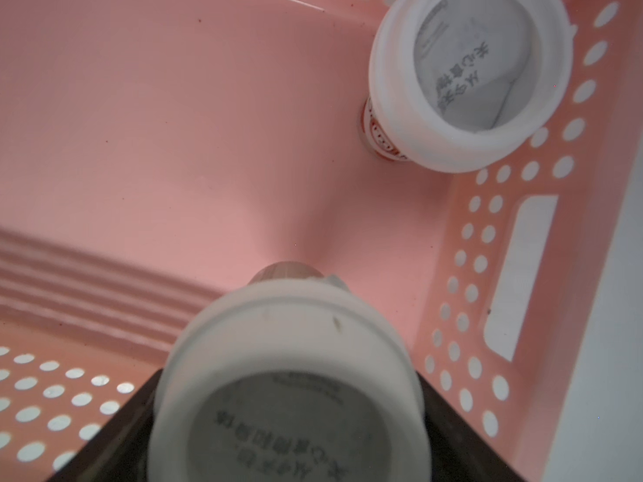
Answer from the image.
Cam view up-or-down from the tool axis for the basket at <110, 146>:
Up
Cam view up-or-down from the tool axis for the white-lidded cup at <472, 60>:
Up
side shift to align with the basket:
Left: 10.7 cm
the basket distance along gripper axis:
12.0 cm
the white-lidded cup at <472, 60> forward offset from the jaw tips along the tool axis:
6.7 cm
